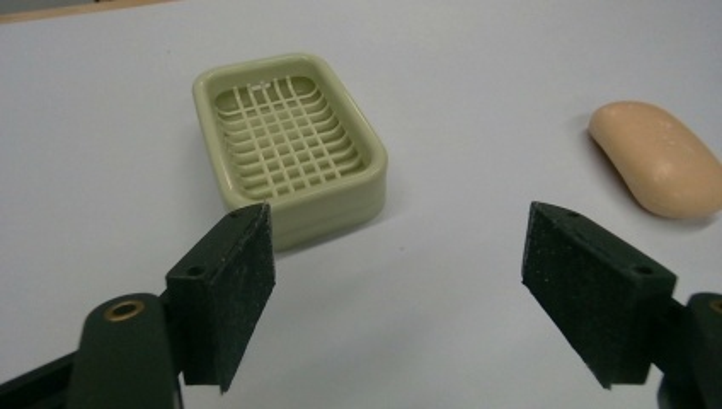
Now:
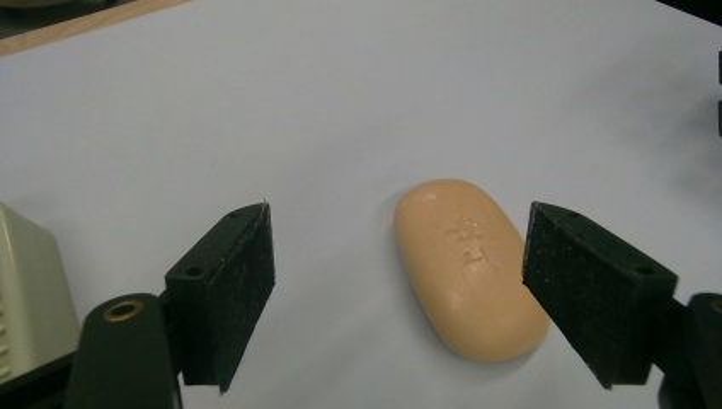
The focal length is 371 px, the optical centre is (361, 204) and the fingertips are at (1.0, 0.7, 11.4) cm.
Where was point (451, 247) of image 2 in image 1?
[651, 136]
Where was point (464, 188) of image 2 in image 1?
[651, 107]
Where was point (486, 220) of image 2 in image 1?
[675, 125]
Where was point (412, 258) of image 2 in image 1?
[617, 141]
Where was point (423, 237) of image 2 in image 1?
[626, 128]
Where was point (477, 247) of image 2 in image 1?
[672, 138]
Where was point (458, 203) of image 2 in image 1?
[651, 113]
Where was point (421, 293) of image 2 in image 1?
[623, 168]
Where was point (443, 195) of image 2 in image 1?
[638, 107]
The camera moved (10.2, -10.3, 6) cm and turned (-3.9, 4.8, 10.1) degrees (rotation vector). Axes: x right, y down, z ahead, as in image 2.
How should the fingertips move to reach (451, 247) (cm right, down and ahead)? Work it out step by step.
In image 1: (651, 136)
Lens distortion: small
With the camera's turn undone = (651, 136) rotated by (3.9, -4.8, -10.1) degrees = (591, 69)
Parallax in y = 69 - 247 = -178 px
Pixels from centre = 69 - 204 = -135 px
Depth = (focal length · move down - pixels from centre · move ahead) / parallax = (371 · (-10.3) - (-135) · 6) / (-178) = (-3821.3 - (-810)) / (-178) = -3011.3 / (-178) = 16.9 cm
Right of the camera = (x - centre x) · depth / focal length = (451 - 361) · 16.9 / 371 = 4.1 cm
Down from the camera = (y - centre y) · depth / focal length = (247 - 204) · 16.9 / 371 = 2.0 cm
Offset = (right, down, depth) - fingertips = (4.1, 2.0, 16.9) - (1.0, 0.7, 11.4) = (3.1, 1.3, 5.5) cm
Would the fingertips close on that exact spot? no
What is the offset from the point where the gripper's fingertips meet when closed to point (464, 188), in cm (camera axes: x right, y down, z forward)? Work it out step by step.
In image 1: (651, 107)
Lens distortion: small
With the camera's turn undone = (651, 107) rotated by (3.9, -4.8, -10.1) degrees = (588, 41)
Parallax in y = 41 - 188 = -147 px
Pixels from centre = 41 - 204 = -163 px
Depth = (focal length · move down - pixels from centre · move ahead) / parallax = (371 · (-10.3) - (-163) · 6) / (-147) = (-3821.3 - (-978)) / (-147) = -2843.3 / (-147) = 19.3 cm
Right of the camera = (x - centre x) · depth / focal length = (464 - 361) · 19.3 / 371 = 5.4 cm
Down from the camera = (y - centre y) · depth / focal length = (188 - 204) · 19.3 / 371 = -0.8 cm
Offset = (right, down, depth) - fingertips = (5.4, -0.8, 19.3) - (1.0, 0.7, 11.4) = (4.4, -1.5, 7.9) cm
Would the fingertips close on that exact spot? no
